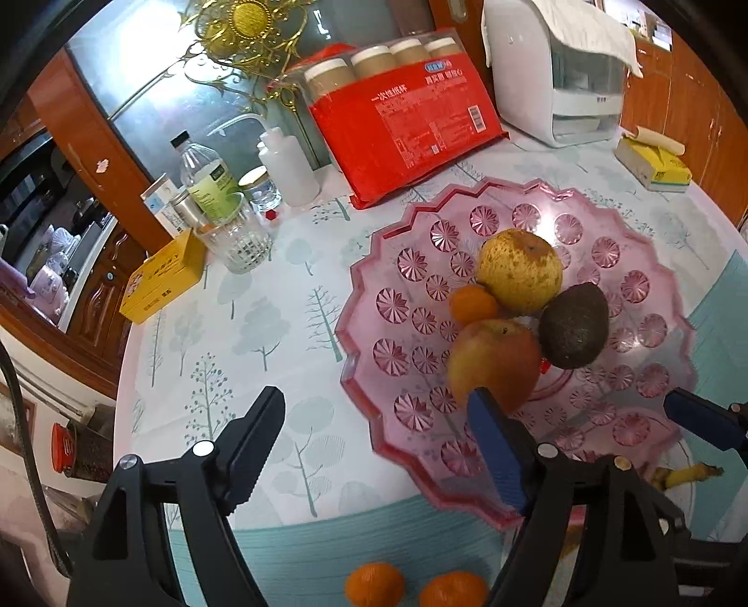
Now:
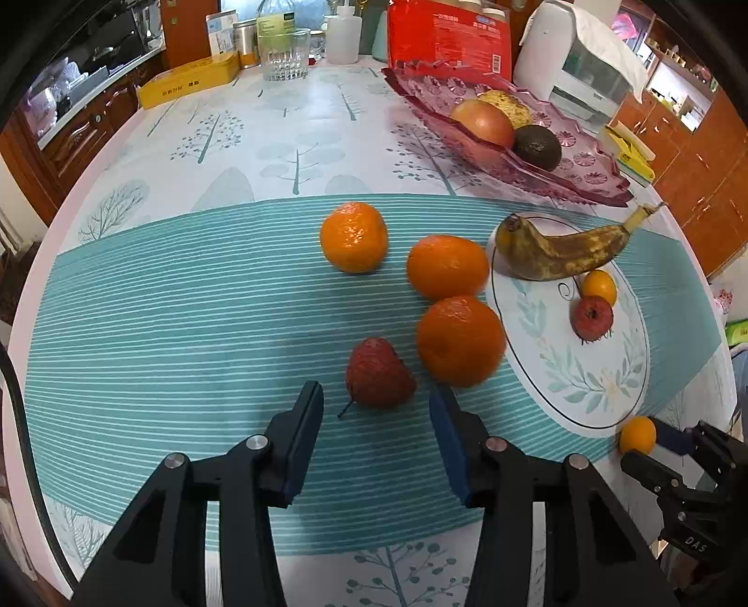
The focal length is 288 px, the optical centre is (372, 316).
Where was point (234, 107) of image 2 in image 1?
[214, 346]
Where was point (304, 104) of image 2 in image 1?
[280, 334]
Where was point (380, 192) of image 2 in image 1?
[392, 501]
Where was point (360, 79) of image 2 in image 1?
[330, 237]
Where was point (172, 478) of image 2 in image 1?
on the gripper
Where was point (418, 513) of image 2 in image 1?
out of view
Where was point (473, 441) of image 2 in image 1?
on the gripper
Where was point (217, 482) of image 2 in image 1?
on the gripper
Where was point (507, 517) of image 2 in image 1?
on the gripper
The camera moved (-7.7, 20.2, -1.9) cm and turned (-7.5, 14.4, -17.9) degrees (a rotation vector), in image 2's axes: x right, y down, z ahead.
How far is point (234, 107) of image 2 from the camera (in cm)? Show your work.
Match in image 1: (214, 346)
Lens distortion: too large to triangulate
Estimated depth ≈ 27.0 cm
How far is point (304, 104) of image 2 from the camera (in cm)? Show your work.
Match in image 1: (280, 334)
Lens distortion: too large to triangulate
Estimated depth ≈ 27.5 cm
